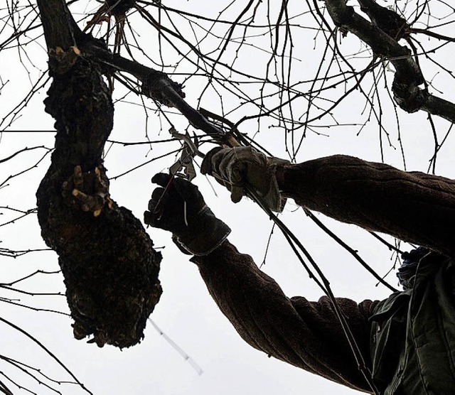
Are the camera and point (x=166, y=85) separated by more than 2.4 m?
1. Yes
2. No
2. No
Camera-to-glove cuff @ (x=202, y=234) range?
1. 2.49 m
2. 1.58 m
2. 1.58 m
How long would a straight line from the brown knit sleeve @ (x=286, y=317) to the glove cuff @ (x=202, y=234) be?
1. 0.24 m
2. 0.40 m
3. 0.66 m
1. 0.24 m
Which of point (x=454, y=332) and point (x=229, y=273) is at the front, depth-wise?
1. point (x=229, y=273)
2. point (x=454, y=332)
2. point (x=454, y=332)
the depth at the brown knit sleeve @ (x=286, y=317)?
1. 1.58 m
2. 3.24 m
1. 1.58 m
